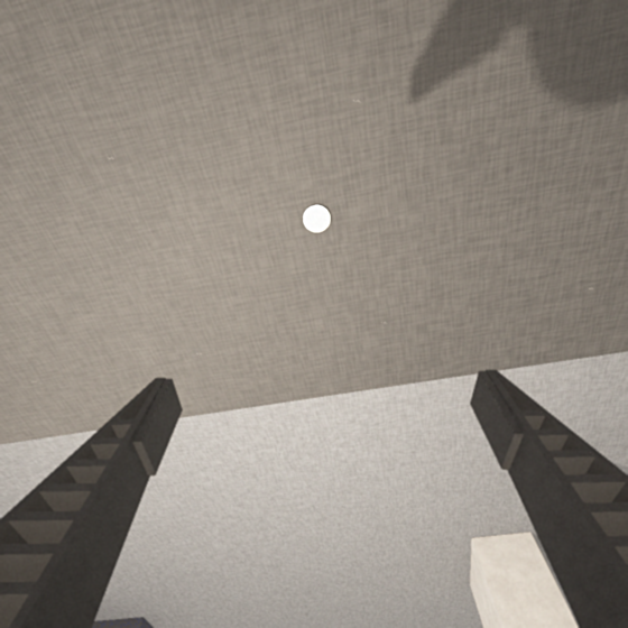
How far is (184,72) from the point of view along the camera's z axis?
0.216 meters

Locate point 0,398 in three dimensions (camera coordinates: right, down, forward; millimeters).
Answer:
(-306, 83, 352)

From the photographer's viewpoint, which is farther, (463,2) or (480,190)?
(480,190)

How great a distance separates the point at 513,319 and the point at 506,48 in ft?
0.632

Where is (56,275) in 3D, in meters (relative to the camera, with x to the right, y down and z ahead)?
(-0.203, -0.031, 0.285)

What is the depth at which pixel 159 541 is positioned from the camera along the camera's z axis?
1821 millimetres

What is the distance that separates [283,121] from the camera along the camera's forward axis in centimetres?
23.0

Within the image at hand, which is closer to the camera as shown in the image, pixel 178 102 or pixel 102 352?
pixel 178 102

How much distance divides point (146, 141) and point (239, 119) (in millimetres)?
64

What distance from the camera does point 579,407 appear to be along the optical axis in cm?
134.1

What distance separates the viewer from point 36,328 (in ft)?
1.017

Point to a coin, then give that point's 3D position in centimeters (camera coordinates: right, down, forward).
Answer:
(316,218), at (0.2, -6.9, 25.9)

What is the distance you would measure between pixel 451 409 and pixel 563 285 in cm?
117.1

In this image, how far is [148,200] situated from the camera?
255 mm

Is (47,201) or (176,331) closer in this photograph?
(47,201)

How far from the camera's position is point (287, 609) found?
221.6cm

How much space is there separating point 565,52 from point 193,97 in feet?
0.731

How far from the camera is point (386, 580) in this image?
2023 millimetres
